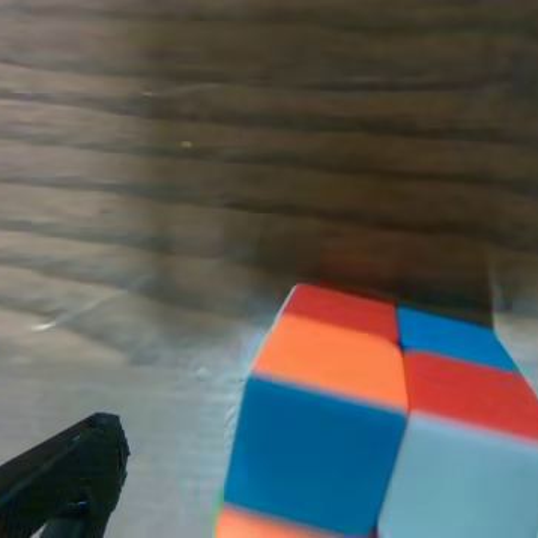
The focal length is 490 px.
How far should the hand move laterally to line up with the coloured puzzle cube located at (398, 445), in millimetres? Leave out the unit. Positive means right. +12
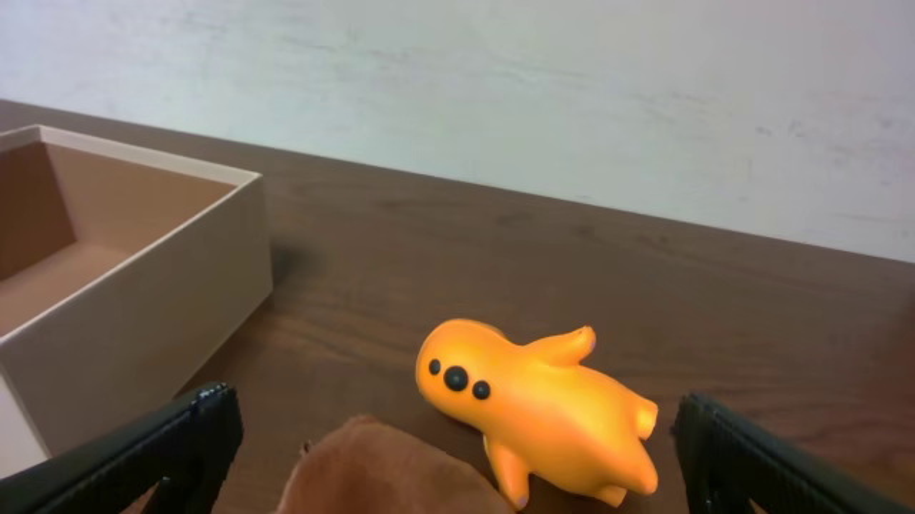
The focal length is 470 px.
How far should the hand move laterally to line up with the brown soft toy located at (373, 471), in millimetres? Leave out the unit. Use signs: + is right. -33
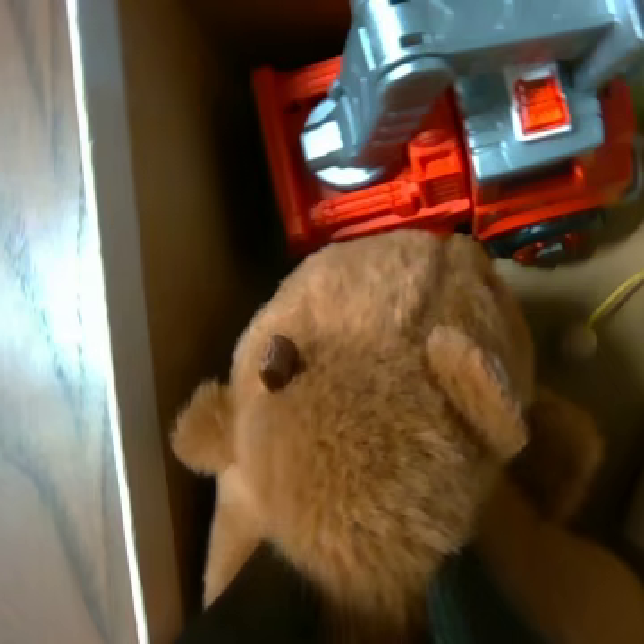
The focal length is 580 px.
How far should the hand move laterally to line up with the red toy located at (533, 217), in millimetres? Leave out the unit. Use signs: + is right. +40
